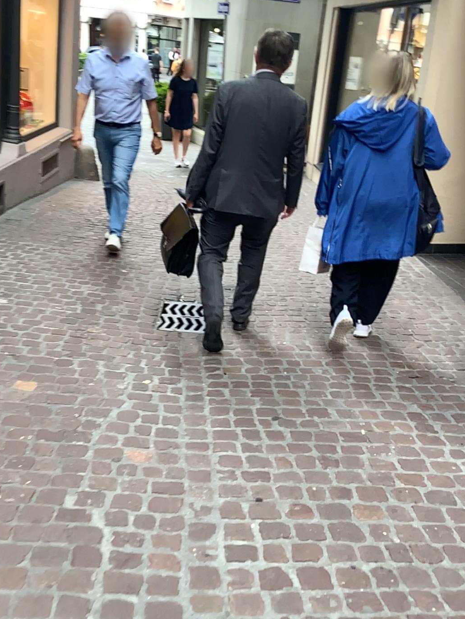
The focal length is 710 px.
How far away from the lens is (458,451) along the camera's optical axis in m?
2.89

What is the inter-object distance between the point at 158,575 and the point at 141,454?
697mm

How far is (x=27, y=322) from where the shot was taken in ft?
12.7

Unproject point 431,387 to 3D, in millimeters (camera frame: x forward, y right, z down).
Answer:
(3519, 986, 385)

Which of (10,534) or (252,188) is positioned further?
(252,188)

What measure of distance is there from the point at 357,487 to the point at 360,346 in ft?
4.99

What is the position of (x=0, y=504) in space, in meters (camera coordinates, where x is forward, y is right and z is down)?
(2.27, -0.73, 0.62)

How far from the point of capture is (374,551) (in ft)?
7.26

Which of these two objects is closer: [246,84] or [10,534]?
[10,534]

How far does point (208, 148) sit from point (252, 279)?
777mm

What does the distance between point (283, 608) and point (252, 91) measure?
8.12 ft

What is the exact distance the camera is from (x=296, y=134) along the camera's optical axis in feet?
12.2

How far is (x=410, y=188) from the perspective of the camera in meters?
3.68

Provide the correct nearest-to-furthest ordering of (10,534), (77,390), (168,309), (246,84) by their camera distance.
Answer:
1. (10,534)
2. (77,390)
3. (246,84)
4. (168,309)

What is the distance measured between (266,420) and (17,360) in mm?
1220

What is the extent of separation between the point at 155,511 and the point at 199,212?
1.84 metres

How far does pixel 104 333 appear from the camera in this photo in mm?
3875

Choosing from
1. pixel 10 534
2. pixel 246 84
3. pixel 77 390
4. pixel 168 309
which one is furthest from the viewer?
pixel 168 309

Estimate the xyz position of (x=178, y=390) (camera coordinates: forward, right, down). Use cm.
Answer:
(329, -25, 37)

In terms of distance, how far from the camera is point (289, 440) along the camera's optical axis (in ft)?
9.53

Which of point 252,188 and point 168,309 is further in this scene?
point 168,309

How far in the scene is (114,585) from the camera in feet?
6.49

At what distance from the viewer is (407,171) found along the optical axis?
3.66m
